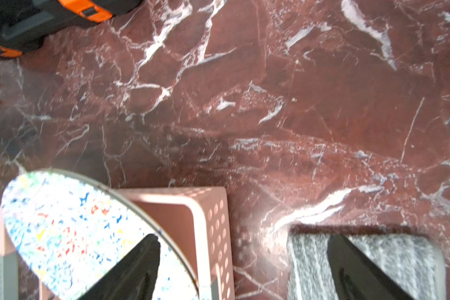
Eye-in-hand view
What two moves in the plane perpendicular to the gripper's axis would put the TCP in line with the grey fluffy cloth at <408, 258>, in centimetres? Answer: Right: 14.6 centimetres and down: 8.3 centimetres.
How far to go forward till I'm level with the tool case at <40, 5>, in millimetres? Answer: 239 millimetres.
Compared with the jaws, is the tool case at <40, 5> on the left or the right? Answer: Left.
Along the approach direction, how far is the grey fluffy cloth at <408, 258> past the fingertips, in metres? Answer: 0.046 metres.
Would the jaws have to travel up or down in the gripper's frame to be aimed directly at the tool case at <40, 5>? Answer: Up.
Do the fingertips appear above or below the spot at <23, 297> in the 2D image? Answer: Above.
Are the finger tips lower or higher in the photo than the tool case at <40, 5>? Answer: Lower.
